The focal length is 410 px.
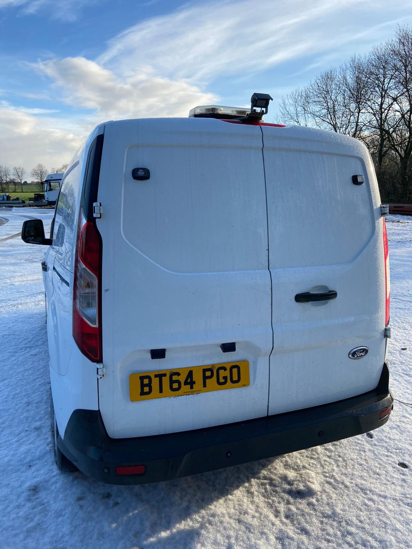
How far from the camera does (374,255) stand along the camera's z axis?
8.31 feet

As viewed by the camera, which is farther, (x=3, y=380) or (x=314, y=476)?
(x=3, y=380)

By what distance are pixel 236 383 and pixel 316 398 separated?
1.84 ft

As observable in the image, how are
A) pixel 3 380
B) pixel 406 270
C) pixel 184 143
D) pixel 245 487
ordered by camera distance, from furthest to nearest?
1. pixel 406 270
2. pixel 3 380
3. pixel 245 487
4. pixel 184 143

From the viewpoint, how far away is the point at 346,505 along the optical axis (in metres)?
2.37

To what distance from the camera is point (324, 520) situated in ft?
7.40

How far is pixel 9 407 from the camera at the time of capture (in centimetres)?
339

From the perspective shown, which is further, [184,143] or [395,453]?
[395,453]

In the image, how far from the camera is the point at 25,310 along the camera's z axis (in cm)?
620

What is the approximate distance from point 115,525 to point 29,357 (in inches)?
107

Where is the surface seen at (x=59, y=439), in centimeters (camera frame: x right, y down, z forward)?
(-82, 92, 227)

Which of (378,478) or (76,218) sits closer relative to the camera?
(76,218)

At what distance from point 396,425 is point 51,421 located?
2.72 meters

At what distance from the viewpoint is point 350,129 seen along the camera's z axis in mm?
34750

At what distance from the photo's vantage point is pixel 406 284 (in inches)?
295

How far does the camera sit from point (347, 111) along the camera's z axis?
34.5 meters

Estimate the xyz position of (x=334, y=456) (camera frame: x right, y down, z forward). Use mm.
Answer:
(902, 1277, 2842)

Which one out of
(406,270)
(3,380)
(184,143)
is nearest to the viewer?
(184,143)

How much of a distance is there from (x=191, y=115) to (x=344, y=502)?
2488 mm

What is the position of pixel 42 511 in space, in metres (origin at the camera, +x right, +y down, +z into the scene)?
(-0.92, 1.34, 2.29)

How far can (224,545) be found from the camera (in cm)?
208

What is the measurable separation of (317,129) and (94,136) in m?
1.28

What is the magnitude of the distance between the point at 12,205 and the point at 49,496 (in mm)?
51562
